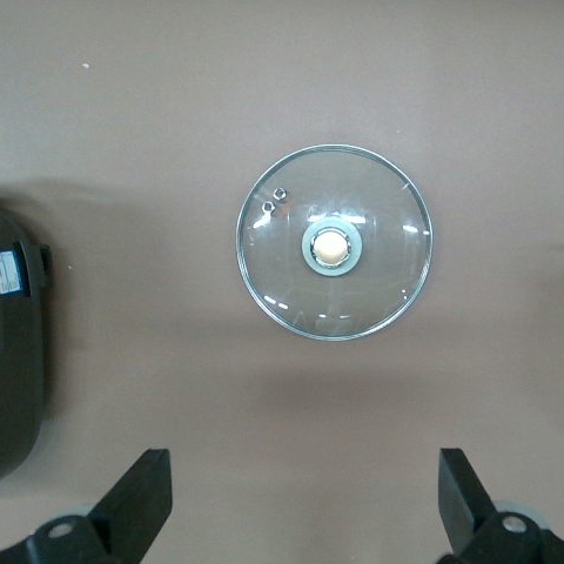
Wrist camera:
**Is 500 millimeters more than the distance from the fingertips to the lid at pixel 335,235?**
Yep.

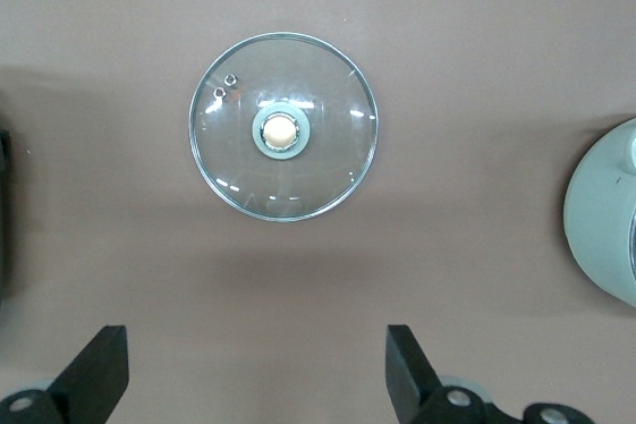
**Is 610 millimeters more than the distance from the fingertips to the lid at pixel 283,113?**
Yep.

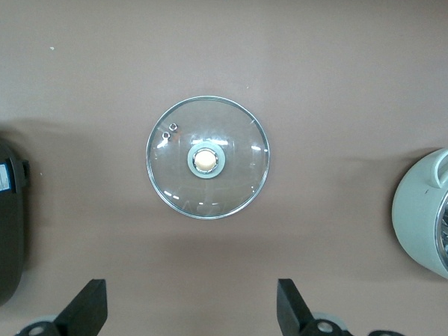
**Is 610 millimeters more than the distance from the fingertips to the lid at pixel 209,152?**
Yep.

